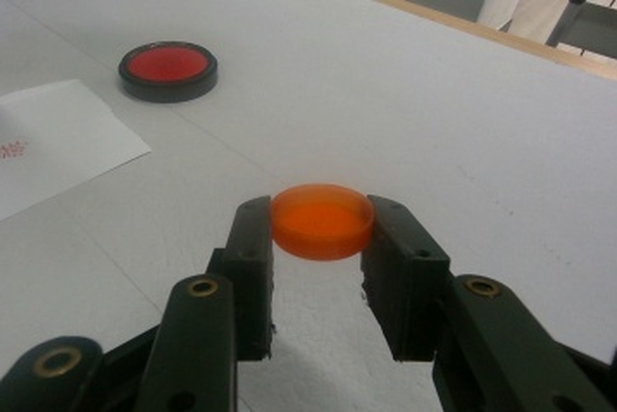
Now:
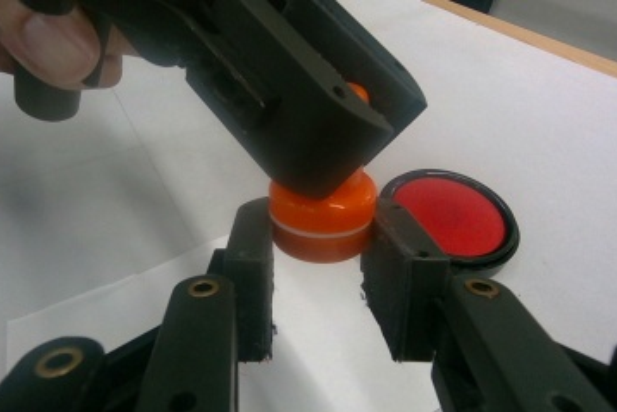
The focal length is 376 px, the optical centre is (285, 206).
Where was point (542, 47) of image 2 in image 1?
out of view
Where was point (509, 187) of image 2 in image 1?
[231, 52]
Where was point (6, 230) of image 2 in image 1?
out of view
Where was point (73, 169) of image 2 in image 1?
out of view
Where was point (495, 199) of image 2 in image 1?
[205, 52]
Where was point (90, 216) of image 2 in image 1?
out of view
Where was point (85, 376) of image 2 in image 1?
on the gripper
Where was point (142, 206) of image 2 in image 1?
out of view
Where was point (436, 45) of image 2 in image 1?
out of view
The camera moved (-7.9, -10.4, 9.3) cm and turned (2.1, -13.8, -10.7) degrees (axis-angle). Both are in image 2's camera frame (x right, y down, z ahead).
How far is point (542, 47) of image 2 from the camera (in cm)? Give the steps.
Same point in image 1: out of view, so can't triangulate
Depth ≈ 37.5 cm
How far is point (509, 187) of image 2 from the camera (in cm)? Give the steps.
Same point in image 1: (231, 52)
Lens distortion: small
Without the rotation = (231, 52) rotated by (-2.1, 13.8, 10.7) degrees = (350, 69)
Parallax in x = 350 - 509 = -159 px
Pixels from centre = 350 - 285 = 65 px
Depth = (focal length · move right - pixels from centre · move ahead) / parallax = (376 · (-7.9) - 65 · 9.3) / (-159) = (-2970.4 - 604.5) / (-159) = -3574.9 / (-159) = 22.5 cm
